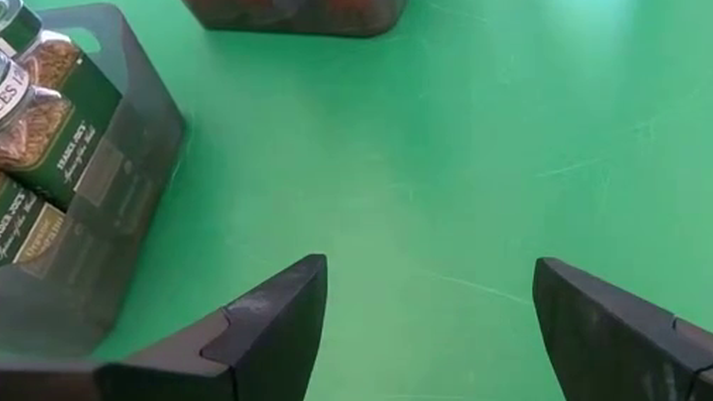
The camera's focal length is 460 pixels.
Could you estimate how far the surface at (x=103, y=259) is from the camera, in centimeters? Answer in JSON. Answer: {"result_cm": 24.9}
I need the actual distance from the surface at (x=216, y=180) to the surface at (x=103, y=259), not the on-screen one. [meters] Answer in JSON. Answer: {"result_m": 0.079}
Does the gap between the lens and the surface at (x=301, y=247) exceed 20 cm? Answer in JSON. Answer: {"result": true}
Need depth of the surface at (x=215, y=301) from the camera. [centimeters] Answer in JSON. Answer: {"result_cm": 24.9}
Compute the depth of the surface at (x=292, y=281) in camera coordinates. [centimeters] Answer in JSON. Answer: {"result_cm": 9.2}
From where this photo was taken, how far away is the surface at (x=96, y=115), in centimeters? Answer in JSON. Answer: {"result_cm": 25.7}
